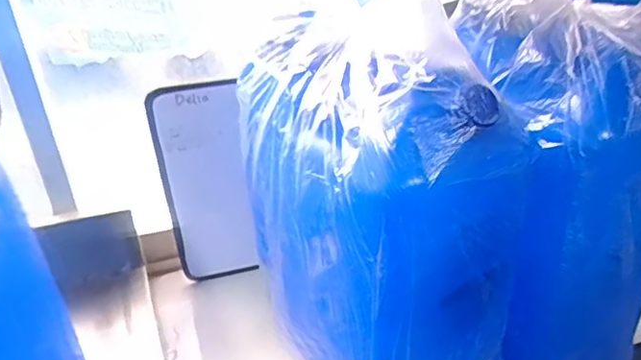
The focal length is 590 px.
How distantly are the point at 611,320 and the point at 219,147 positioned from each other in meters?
0.555

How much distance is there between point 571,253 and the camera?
1.801 ft

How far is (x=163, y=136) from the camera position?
830mm

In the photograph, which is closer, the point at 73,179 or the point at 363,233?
the point at 363,233

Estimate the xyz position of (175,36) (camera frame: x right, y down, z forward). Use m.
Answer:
(-0.185, -0.186, 0.817)

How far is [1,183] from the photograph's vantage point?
0.420 meters

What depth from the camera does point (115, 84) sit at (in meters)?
0.815

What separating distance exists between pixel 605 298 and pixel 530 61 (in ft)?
0.844

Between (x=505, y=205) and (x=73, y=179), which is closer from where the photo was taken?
(x=505, y=205)

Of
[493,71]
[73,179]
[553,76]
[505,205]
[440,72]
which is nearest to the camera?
[440,72]

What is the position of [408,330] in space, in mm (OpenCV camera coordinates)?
(79, 135, 513)

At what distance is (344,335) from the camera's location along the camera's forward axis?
0.569 m

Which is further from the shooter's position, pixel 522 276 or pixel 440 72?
pixel 522 276

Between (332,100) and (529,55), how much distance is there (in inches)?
8.03

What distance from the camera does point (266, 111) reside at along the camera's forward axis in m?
0.599

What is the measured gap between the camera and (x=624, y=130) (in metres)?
0.497

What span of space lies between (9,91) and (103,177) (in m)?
0.150

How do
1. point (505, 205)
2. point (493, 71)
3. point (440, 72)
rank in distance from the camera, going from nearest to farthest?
point (440, 72), point (505, 205), point (493, 71)

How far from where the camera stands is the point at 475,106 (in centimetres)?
44.0

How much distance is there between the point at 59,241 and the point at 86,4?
1.083 feet

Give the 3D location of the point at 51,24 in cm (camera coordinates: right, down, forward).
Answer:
(-31.8, -18.4, 77.2)

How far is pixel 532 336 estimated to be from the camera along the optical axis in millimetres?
615

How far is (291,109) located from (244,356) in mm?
366
